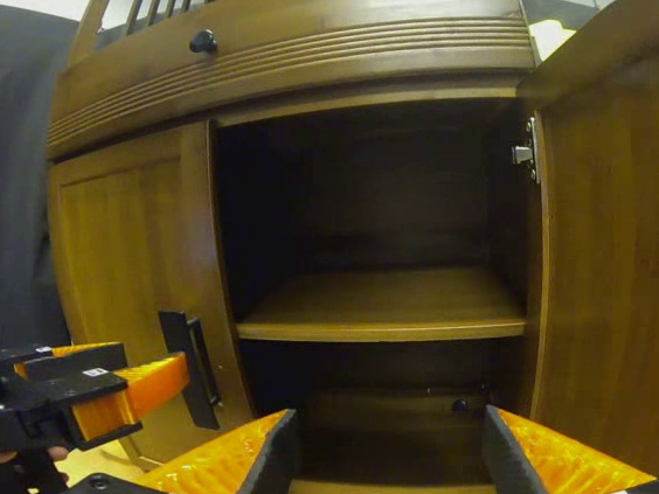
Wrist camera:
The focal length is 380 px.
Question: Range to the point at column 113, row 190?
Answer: 0.359 m

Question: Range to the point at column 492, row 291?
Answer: 0.395 m

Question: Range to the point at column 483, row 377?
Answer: 0.651 m

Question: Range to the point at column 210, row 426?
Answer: 0.341 m

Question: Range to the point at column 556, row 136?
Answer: 0.200 m

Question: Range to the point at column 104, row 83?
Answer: 0.340 m

